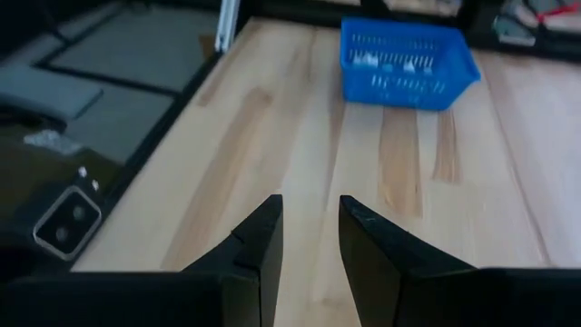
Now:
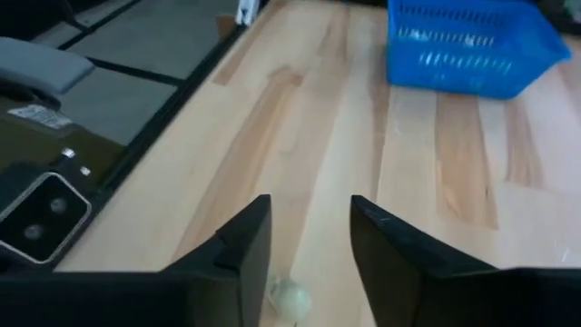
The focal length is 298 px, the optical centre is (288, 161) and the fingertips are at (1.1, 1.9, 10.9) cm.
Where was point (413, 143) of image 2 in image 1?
[361, 150]
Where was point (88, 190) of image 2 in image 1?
[98, 199]
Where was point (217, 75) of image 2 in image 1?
[199, 99]
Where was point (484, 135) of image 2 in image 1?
[418, 141]
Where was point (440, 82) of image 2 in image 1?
[385, 99]
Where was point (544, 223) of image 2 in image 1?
[458, 211]
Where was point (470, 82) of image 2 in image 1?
[409, 99]
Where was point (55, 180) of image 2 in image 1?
[75, 193]
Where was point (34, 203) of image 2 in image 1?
[61, 212]
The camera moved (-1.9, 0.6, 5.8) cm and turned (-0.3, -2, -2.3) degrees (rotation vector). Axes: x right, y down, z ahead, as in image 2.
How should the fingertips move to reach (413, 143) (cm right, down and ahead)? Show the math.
Match in image 1: (361, 150)
Lens distortion: small
Corrected for the turn = (361, 150) rotated by (0.3, 2, 2.3) degrees = (373, 152)
Disparity in x = 373 - 413 = -40 px
Pixels from centre = 373 - 288 = 85 px
Depth = (focal length * move right - pixels from centre * move ahead) / disparity = (298 * (-1.9) - 85 * 5.8) / (-40) = (-566.2 - 493) / (-40) = -1059.2 / (-40) = 26.5 cm
Right of the camera = (x - centre x) * depth / focal length = (413 - 288) * 26.5 / 298 = 11.1 cm
Down from the camera = (y - centre y) * depth / focal length = (143 - 161) * 26.5 / 298 = -1.6 cm
From the fingertips = (right, down, depth) - fingertips = (11.1, -1.6, 26.5) - (1.1, 1.9, 10.9) = (10.0, -3.5, 15.6) cm
Between the fingers? no
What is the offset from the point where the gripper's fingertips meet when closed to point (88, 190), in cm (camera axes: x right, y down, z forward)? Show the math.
Match in image 1: (98, 199)
Lens distortion: small
Corrected for the turn = (98, 199) rotated by (0.3, 2, 2.3) degrees = (111, 189)
Disparity in x = 111 - 88 = 23 px
Pixels from centre = 111 - 288 = -177 px
Depth = (focal length * move right - pixels from centre * move ahead) / disparity = (298 * (-1.9) - (-177) * 5.8) / 23 = (-566.2 - (-1026.6)) / 23 = 460.4 / 23 = 20.0 cm
Right of the camera = (x - centre x) * depth / focal length = (88 - 288) * 20.0 / 298 = -13.4 cm
Down from the camera = (y - centre y) * depth / focal length = (190 - 161) * 20.0 / 298 = 1.9 cm
From the fingertips = (right, down, depth) - fingertips = (-13.4, 1.9, 20.0) - (1.1, 1.9, 10.9) = (-14.5, 0.0, 9.1) cm
Between the fingers? no
